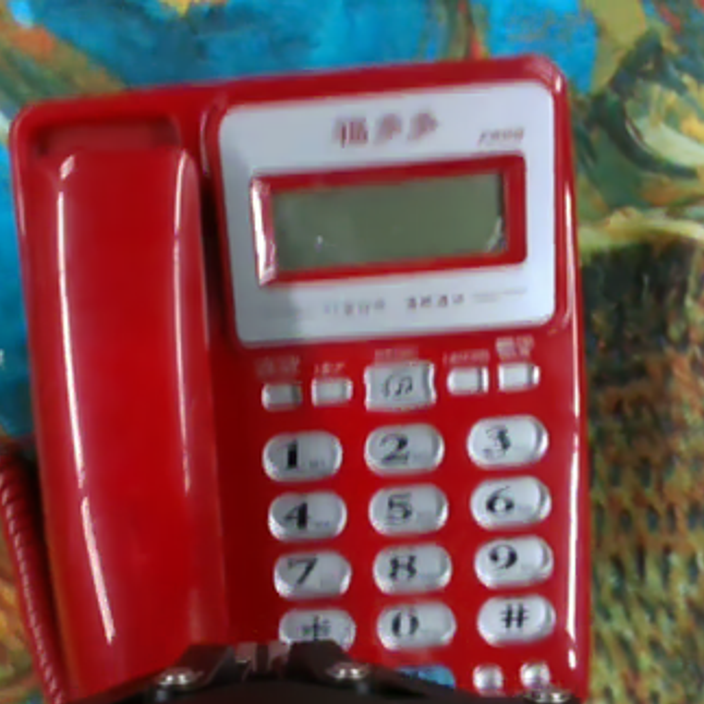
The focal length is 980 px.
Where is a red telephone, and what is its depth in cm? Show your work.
Pixel: (297, 232)
Edge pixels: (33, 386), (582, 376)
Apparent size = sqrt((582 - 33)^2 + (386 - 376)^2) = 549 px
True size ≈ 15.9 cm
Depth = focal length * true size / apparent size = 980 * 15.9 / 549 = 28.4 cm
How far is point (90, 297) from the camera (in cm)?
27.2
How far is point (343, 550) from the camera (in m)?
0.297
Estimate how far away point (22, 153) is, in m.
0.287
